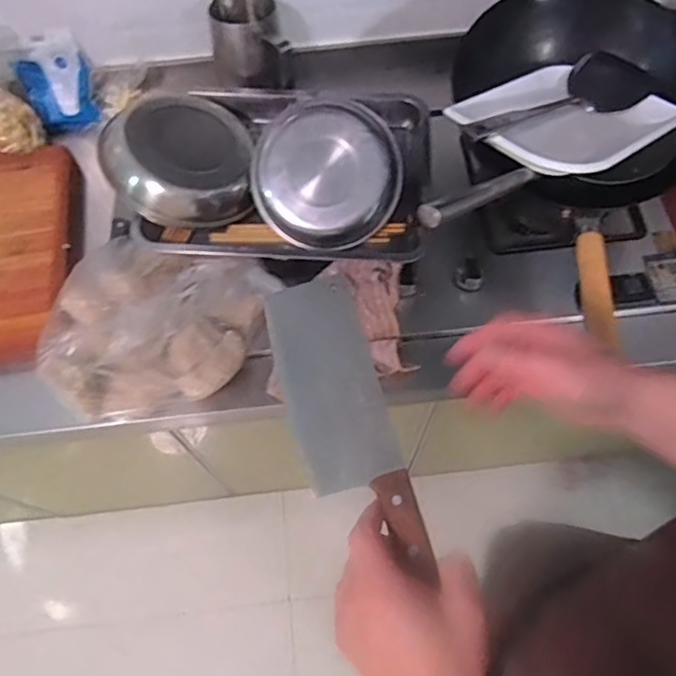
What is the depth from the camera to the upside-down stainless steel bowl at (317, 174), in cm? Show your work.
Edge pixels: (250, 173), (403, 173)
True span across the line of sight ≈ 20.7 cm
Apparent span = 403 − 250 = 153 px
Focal length ≈ 600 px
Distance from the camera = focal length × true span / apparent span = 600 × 20.7 / 153 = 81.2 cm
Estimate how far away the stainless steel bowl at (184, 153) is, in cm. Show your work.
Edge pixels: (97, 151), (253, 151)
True span across the line of sight ≈ 21.5 cm
Apparent span = 253 − 97 = 156 px
Distance from the camera = focal length × true span / apparent span = 600 × 21.5 / 156 = 82.7 cm
